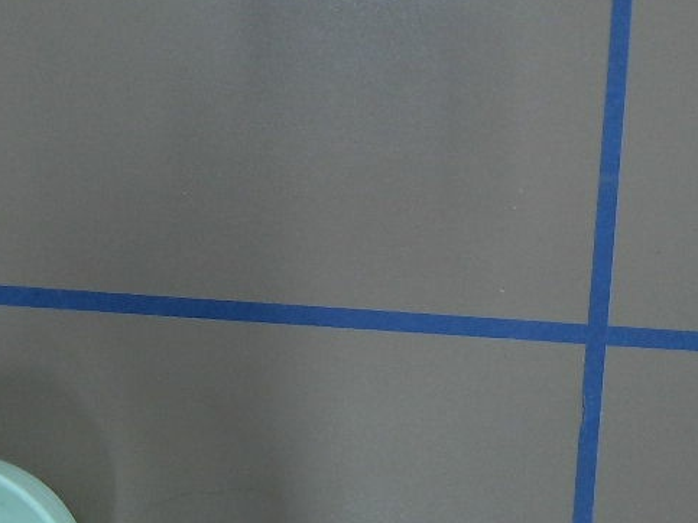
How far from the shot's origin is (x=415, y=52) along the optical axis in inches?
13.31

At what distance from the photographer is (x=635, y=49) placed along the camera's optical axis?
1.120 ft

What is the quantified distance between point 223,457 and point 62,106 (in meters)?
0.19

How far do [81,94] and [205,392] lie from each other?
0.532ft

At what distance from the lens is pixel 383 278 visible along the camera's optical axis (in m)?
0.34

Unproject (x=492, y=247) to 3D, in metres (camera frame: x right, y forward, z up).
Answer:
(0.072, 0.339, 0.007)

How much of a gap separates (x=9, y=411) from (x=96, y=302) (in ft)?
0.23

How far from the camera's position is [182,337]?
0.33 m

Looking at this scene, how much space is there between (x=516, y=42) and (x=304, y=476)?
0.798 ft

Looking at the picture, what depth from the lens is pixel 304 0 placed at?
0.34 metres

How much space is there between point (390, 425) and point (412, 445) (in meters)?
0.01

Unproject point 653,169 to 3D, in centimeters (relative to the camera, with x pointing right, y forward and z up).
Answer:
(15.4, 34.1, 4.6)

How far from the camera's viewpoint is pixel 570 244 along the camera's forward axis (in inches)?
13.38

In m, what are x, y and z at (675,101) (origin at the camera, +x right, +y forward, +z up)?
(0.164, 0.342, 0.080)

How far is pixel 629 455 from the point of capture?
1.115 feet

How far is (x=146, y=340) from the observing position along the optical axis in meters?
0.33

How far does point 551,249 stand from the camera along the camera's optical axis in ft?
1.11

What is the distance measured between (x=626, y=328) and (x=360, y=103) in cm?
17.6
